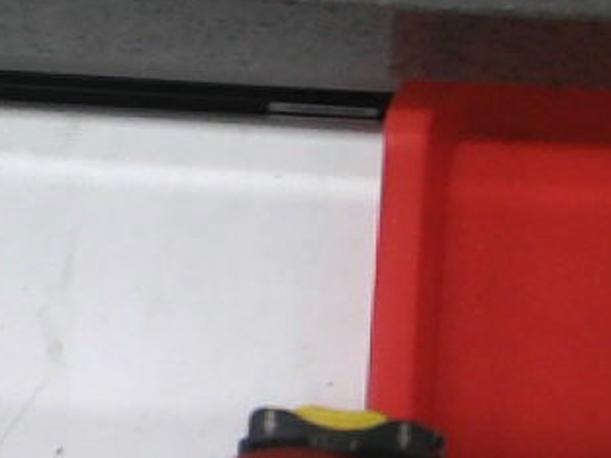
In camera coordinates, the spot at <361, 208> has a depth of 0.33m.
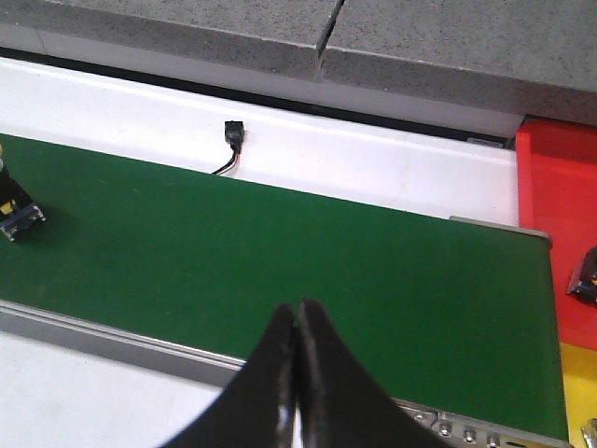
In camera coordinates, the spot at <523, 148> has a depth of 0.47m.
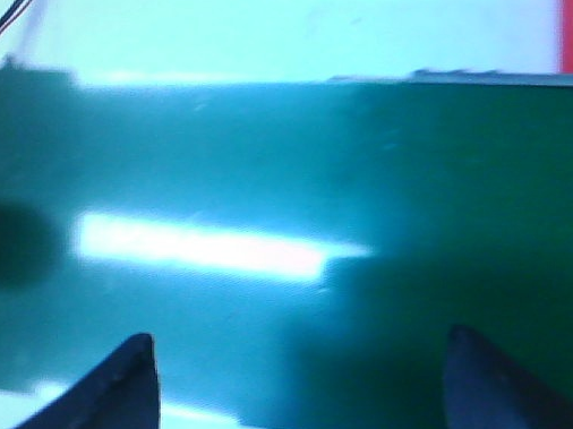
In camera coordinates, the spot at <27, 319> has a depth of 0.24m.
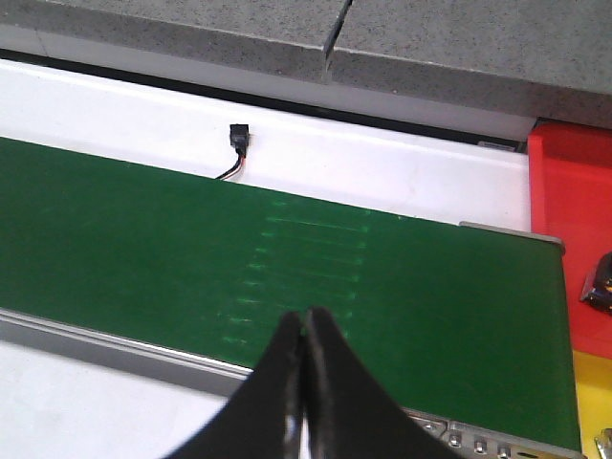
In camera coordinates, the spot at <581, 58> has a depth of 0.46m.
